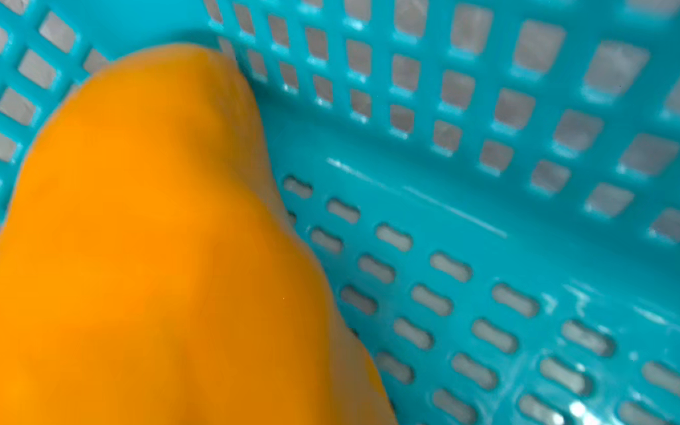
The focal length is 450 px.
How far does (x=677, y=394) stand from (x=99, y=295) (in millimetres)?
111

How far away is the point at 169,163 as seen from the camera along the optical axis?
0.232 feet

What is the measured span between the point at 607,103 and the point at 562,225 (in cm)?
3.4

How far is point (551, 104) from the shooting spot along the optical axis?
0.090m

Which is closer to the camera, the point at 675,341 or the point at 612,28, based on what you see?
the point at 612,28

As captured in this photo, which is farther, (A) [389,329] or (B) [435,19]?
(A) [389,329]

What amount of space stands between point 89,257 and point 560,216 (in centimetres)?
9.8

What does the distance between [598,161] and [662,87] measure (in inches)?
0.68

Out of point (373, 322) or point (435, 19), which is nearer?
point (435, 19)

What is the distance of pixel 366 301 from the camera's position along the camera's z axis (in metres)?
0.118

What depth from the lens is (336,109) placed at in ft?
0.397

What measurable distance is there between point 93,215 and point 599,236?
0.335 ft

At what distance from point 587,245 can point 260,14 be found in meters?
0.087

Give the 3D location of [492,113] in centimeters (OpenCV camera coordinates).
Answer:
(2.8, -1.7, 9.8)

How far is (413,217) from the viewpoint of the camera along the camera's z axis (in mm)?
122

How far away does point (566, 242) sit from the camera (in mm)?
113

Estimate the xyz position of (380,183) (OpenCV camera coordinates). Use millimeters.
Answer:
(9, -7, 126)

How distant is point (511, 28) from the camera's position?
8.3 cm

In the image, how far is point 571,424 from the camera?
0.339 ft

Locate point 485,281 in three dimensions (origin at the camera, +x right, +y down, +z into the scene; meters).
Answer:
(0.033, 0.016, 0.114)

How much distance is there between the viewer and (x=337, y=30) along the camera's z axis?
0.100 m
